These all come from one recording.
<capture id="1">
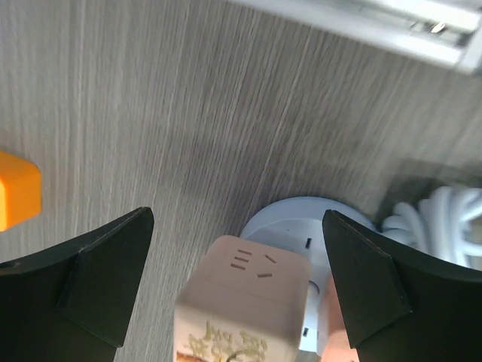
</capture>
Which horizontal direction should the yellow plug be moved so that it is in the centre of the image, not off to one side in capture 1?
right
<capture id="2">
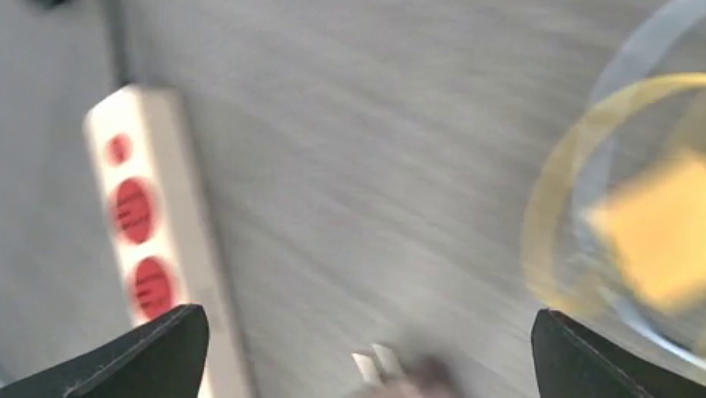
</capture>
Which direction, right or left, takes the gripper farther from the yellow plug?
left
